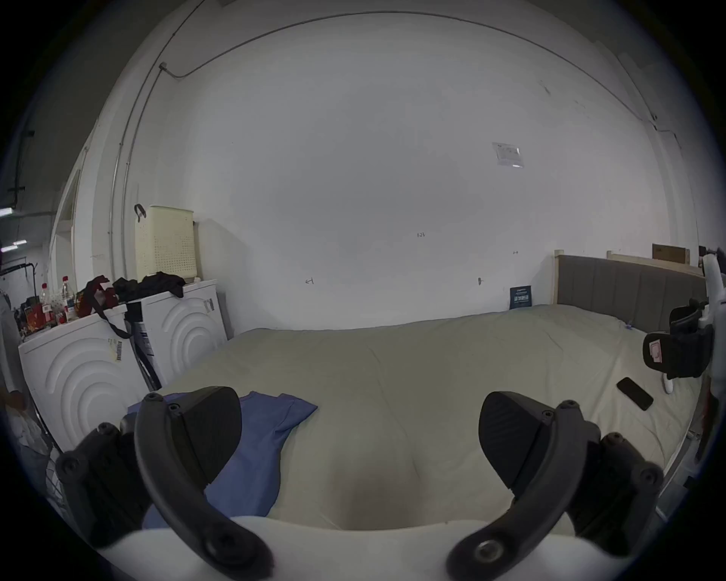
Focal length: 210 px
Figure out whether the shirt at pixel (254, 443) or the spot at (283, 190) is nearer the camera. Answer in JSON.
Answer:
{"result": "shirt at pixel (254, 443)"}
Compute the norm of the vector from the spot at (283, 190) to the shirt at pixel (254, 443). I need it in centimeters. Answer in JSON.
Answer:
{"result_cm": 120.9}
I want to know how far the spot at (405, 140) is from the camera. I need it in centimeters. Answer in JSON.
Answer:
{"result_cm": 101.5}
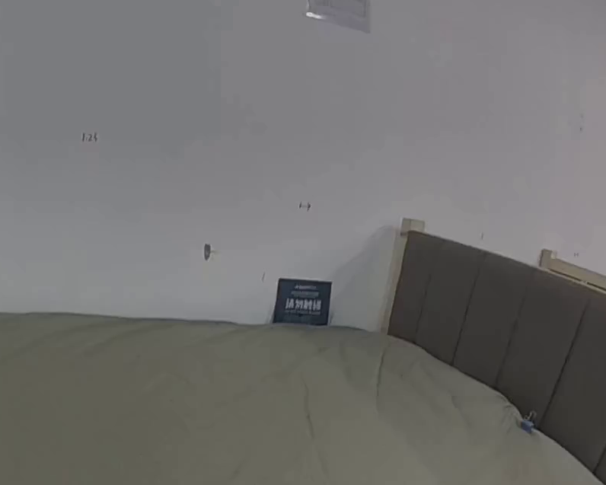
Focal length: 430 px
Figure out whether the spot at (390, 28) or the spot at (83, 268) is nearer the camera. Answer in JSON.
Answer:
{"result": "spot at (83, 268)"}
Compute the norm of the vector from the spot at (390, 28) to the spot at (409, 189). I need it in centimeters. Answer in JSON.
Answer:
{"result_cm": 50.7}
I want to know how far the spot at (409, 189) is from the camera. I need it in centimeters. Answer in JSON.
Answer:
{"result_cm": 140.0}
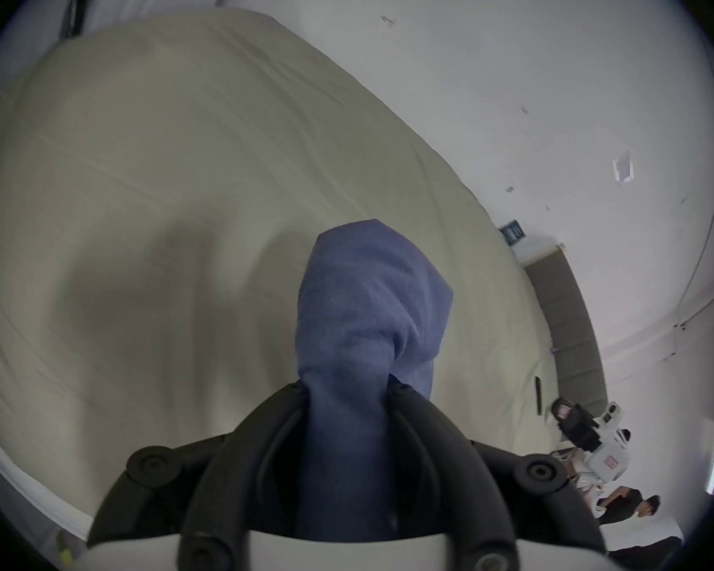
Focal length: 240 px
Figure out whether the spot at (496, 166) or the spot at (271, 234) is nearer the camera. Answer in JSON.
Answer:
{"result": "spot at (271, 234)"}
Compute the norm of the vector from the spot at (496, 166) to the spot at (292, 321). I need it in centimeters. Answer in JSON.
Answer:
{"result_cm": 120.8}
I want to know how far the spot at (318, 477) is from the camera. I need it in centimeters. Answer in JSON.
Answer:
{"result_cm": 6.8}
